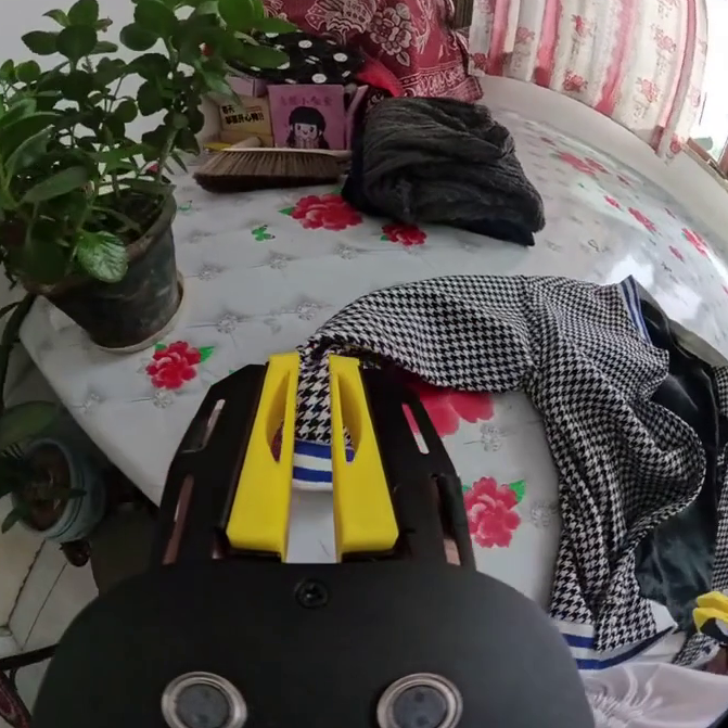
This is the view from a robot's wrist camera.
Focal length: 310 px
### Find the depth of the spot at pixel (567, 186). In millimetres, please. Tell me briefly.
Estimated at 775 millimeters.

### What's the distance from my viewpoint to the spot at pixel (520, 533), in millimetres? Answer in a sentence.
I'd say 270 millimeters.

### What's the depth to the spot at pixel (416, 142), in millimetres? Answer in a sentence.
The depth is 430 millimeters.

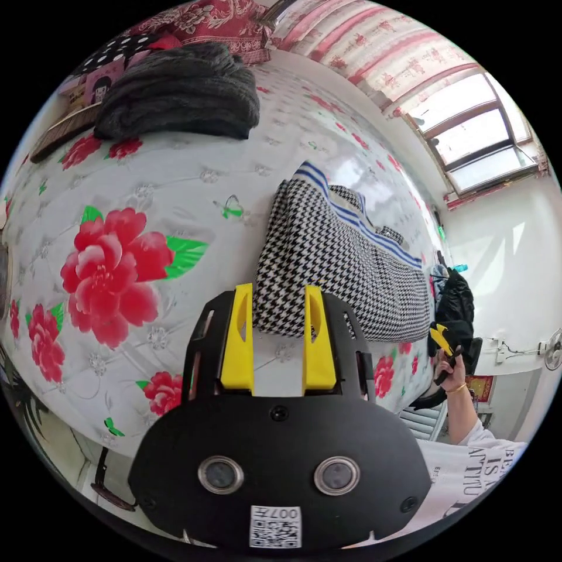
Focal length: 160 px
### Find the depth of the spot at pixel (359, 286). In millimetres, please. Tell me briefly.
Estimated at 237 millimeters.

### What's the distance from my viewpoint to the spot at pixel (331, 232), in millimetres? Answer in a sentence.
I'd say 234 millimeters.

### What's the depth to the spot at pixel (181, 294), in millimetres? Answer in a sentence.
The depth is 190 millimeters.

